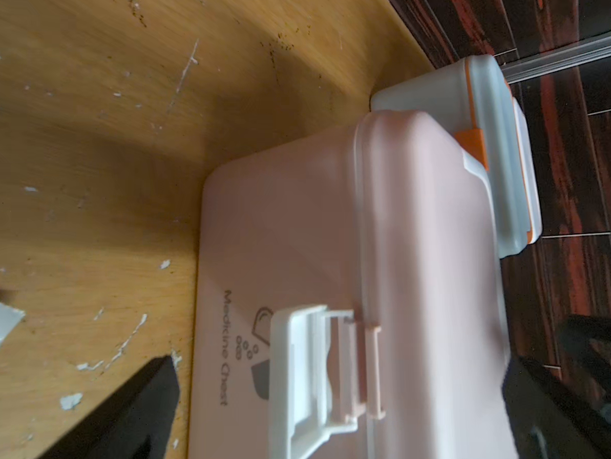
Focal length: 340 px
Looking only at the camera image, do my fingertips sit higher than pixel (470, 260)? No.
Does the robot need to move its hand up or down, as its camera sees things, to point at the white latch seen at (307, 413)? Down from the camera's view.
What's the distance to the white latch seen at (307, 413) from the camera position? About 12.7 cm from the camera.
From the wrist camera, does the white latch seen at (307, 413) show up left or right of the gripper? I'm going with left.
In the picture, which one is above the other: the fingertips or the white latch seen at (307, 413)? The fingertips appear above the white latch seen at (307, 413) in the picture.
